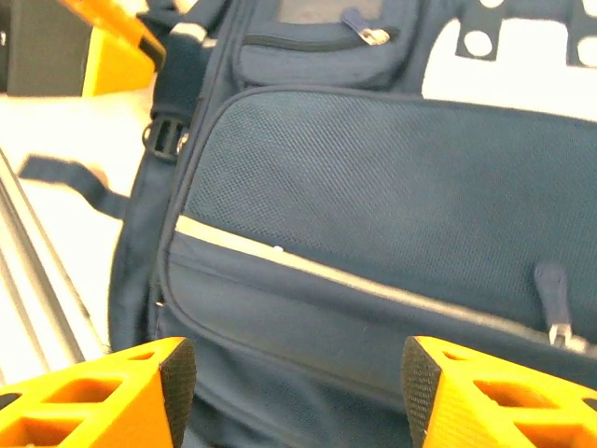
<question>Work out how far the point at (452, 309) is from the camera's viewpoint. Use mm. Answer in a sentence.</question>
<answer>Seen from the camera, the point at (452, 309) lies at a depth of 170 mm.</answer>
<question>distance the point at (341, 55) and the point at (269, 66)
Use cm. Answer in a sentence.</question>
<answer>A straight line from the point at (341, 55) to the point at (269, 66) would be 4.9 cm long.</answer>
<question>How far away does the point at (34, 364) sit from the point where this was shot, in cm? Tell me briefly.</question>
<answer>The point at (34, 364) sits 26.0 cm from the camera.</answer>
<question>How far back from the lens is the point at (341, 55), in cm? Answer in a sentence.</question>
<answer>The z-distance from the camera to the point at (341, 55) is 24.0 cm.</answer>
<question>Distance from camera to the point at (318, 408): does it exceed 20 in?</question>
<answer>nope</answer>
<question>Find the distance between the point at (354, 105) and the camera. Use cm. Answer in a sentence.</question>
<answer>The point at (354, 105) lies at roughly 21.0 cm from the camera.</answer>
